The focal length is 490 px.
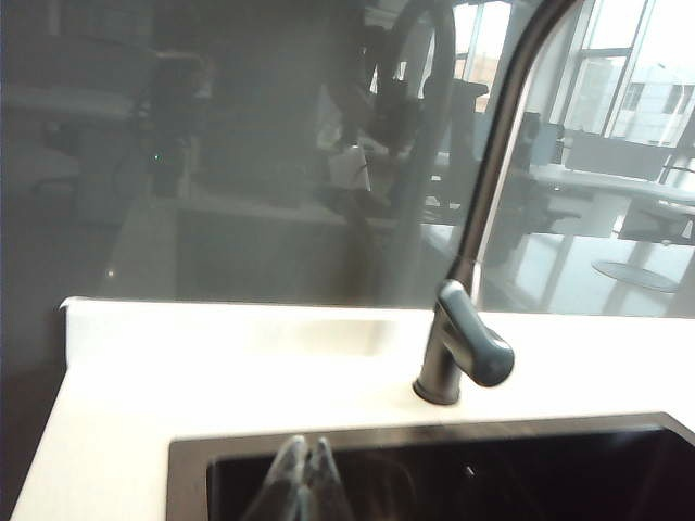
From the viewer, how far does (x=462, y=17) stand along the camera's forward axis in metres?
0.454

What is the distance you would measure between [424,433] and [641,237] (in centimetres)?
39.8

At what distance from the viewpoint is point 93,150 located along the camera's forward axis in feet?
1.311

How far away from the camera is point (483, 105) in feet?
1.606

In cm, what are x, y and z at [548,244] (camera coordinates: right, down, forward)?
(22.5, -2.0, 57.8)

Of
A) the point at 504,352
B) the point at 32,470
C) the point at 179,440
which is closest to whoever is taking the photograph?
the point at 32,470

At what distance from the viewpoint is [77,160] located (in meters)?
0.398

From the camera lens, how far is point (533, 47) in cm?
38.9

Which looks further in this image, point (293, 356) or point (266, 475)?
point (293, 356)

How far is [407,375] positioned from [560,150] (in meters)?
0.295

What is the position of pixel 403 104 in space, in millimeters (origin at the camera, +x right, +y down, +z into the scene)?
(44, -148, 464)

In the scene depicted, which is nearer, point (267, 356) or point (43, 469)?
point (43, 469)

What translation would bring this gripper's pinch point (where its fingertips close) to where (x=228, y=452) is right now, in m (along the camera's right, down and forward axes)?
(-0.084, 0.100, 0.264)

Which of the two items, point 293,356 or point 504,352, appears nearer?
point 504,352

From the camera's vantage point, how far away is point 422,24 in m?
0.445

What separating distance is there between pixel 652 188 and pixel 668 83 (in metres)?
0.120

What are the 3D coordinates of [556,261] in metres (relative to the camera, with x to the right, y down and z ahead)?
(0.238, -0.001, 0.589)

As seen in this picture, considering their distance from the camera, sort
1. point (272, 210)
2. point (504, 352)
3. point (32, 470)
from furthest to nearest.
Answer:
point (272, 210) > point (504, 352) > point (32, 470)

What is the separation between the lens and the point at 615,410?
52.7 cm

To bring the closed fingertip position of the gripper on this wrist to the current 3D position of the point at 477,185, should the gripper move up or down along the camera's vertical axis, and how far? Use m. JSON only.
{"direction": "up", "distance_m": 0.105}

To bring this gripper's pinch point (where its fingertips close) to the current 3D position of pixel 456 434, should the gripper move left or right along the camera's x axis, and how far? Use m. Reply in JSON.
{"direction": "right", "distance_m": 0.095}

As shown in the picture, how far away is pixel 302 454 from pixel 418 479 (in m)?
0.109

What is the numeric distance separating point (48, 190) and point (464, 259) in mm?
352

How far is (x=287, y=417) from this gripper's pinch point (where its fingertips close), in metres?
0.341

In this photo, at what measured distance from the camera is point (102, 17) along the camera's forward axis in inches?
14.59

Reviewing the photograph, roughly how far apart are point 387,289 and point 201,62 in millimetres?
278

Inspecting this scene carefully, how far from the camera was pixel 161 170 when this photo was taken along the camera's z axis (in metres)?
0.420
